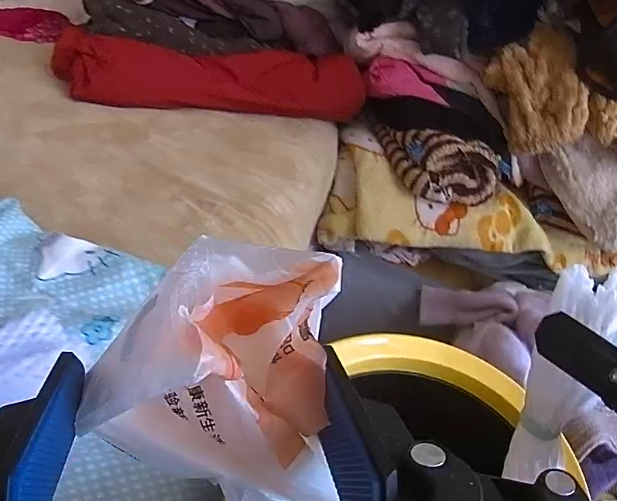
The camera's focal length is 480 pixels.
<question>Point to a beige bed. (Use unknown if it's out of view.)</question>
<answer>(x=114, y=144)</answer>
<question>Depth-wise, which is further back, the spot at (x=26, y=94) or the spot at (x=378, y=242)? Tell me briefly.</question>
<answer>The spot at (x=378, y=242), by depth.</answer>
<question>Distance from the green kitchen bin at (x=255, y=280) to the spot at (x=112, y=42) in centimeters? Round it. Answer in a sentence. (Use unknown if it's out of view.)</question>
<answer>unknown</answer>
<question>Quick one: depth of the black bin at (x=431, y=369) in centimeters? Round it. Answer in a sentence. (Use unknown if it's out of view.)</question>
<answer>It's roughly 36 centimeters from the lens.</answer>
